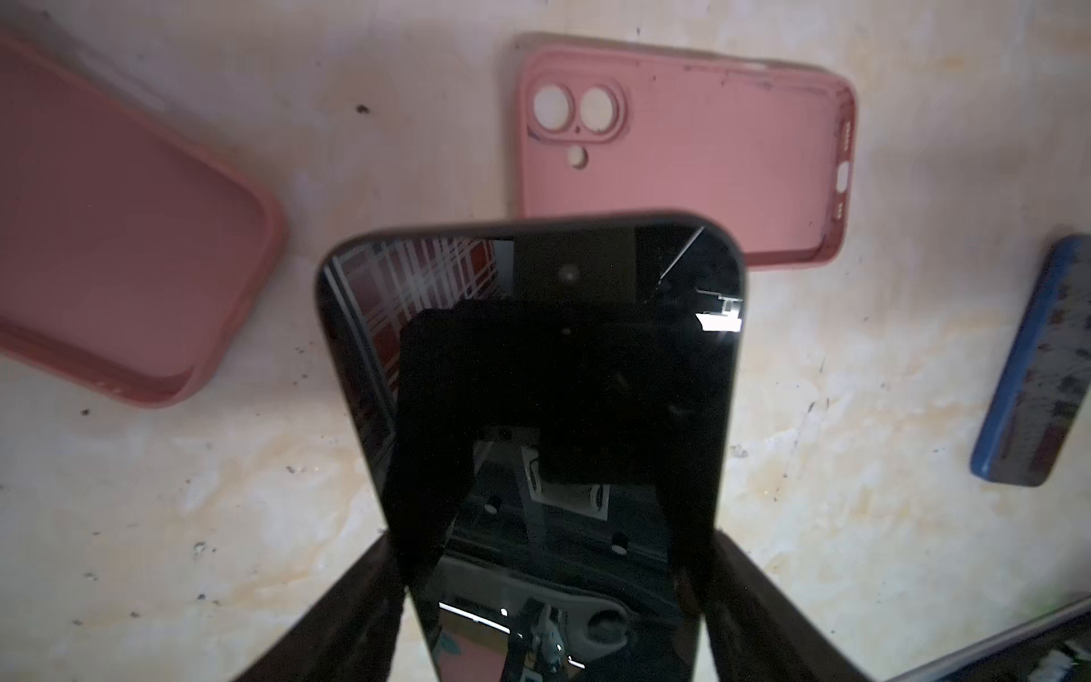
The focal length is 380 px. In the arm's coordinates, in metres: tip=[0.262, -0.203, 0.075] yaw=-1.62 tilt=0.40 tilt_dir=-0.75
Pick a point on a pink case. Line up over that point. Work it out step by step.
Pink case: at (725, 143)
Spot straight below the gripper: (550, 559)
Error right in the picture: about 0.093 m
Error up in the picture: about 0.114 m
Picture right, in the arm's axes = (cos(yaw), sin(yaw)) = (cos(-1.62), sin(-1.62)) = (-0.049, -0.999)
Picture up, in the arm's axes = (-sin(yaw), cos(yaw)) = (0.999, -0.049)
Move = error right * picture right + error up * picture up = 0.093 * (-0.049, -0.999) + 0.114 * (0.999, -0.049) = (0.109, -0.098) m
Target = tip + move = (0.262, -0.203) + (0.109, -0.098) = (0.371, -0.301) m
Length of the move = sqrt(0.109^2 + (-0.098)^2) = 0.147 m
Already lined up (within 0.02 m)? 0.147 >= 0.02, so no
